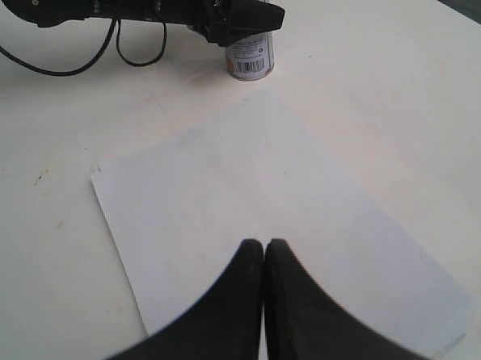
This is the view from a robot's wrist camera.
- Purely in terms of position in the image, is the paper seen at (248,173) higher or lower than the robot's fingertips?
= higher
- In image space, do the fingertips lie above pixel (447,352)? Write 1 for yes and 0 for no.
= 1
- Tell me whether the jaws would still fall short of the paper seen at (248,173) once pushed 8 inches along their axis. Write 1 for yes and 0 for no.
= 1
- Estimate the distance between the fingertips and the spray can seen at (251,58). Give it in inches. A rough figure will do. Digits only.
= 15
